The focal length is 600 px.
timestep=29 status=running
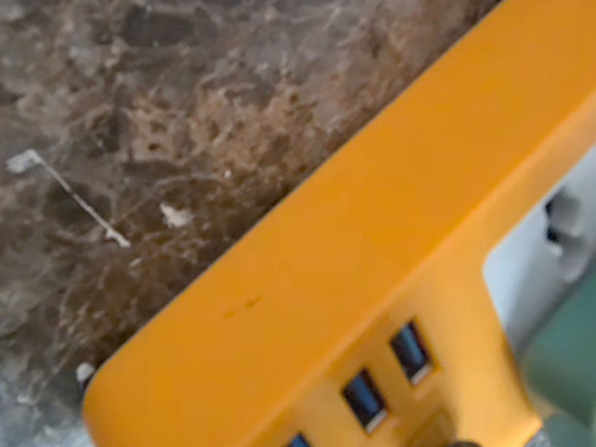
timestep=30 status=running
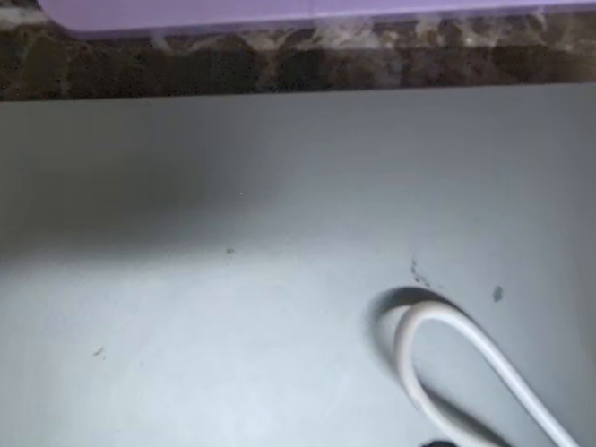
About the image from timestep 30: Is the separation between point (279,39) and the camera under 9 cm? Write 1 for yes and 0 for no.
0
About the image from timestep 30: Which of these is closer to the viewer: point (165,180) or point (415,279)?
point (165,180)
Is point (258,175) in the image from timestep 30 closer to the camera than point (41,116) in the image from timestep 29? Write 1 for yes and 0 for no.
0
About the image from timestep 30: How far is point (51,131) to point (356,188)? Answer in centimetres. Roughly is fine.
7 cm
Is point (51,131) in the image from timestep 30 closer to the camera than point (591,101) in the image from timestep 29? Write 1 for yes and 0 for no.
0
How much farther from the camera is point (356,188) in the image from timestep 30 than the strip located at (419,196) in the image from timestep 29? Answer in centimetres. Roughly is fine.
5 cm
